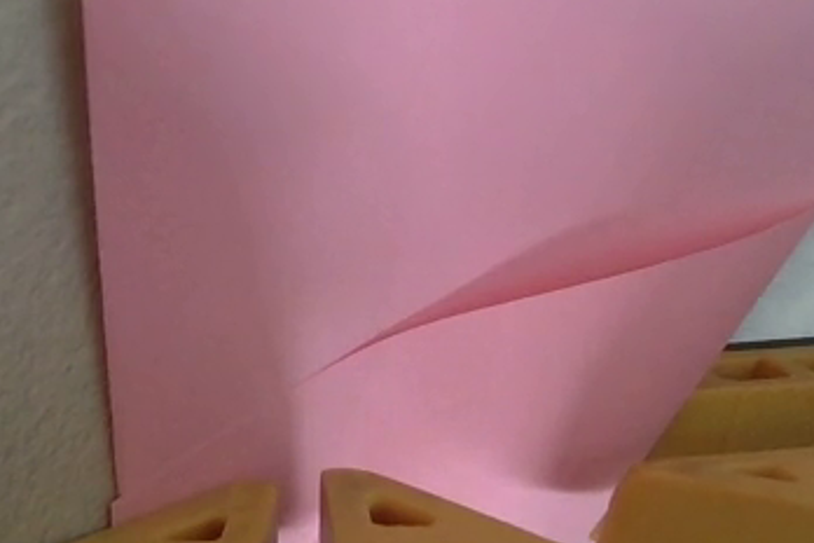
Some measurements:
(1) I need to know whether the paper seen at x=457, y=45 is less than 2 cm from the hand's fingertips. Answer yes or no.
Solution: No.
